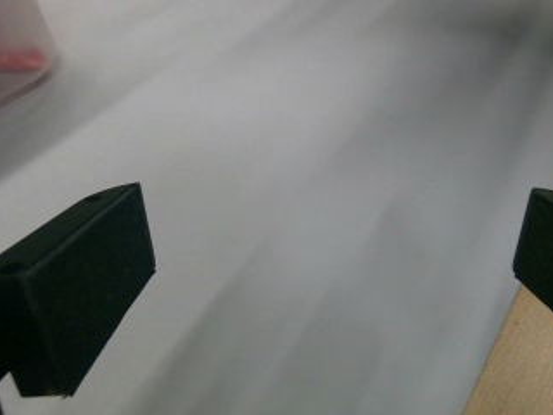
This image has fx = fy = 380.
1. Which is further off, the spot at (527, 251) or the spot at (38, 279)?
The spot at (527, 251).
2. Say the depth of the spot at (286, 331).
12.7 centimeters.
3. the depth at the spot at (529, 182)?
15.8 centimeters.
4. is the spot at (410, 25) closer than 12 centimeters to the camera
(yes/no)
No.
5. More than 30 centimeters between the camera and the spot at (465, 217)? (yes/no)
No.
